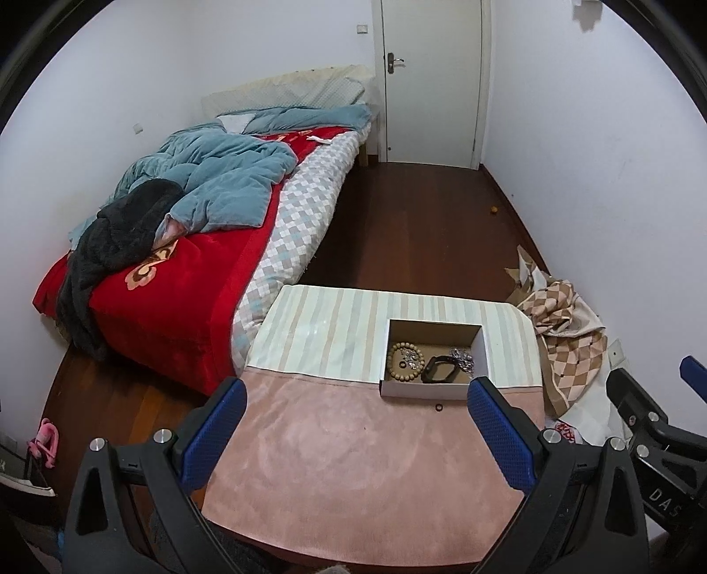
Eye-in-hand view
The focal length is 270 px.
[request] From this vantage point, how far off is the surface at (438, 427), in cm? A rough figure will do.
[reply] It's 41 centimeters away.
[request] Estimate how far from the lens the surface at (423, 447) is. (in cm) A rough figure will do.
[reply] 39 centimeters, roughly.
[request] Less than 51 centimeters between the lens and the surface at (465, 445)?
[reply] Yes
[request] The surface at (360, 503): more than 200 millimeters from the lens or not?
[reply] Yes
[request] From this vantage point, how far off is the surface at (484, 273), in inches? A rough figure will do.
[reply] I'd say 50 inches.
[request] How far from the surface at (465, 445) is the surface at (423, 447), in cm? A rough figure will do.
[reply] ~7 centimeters
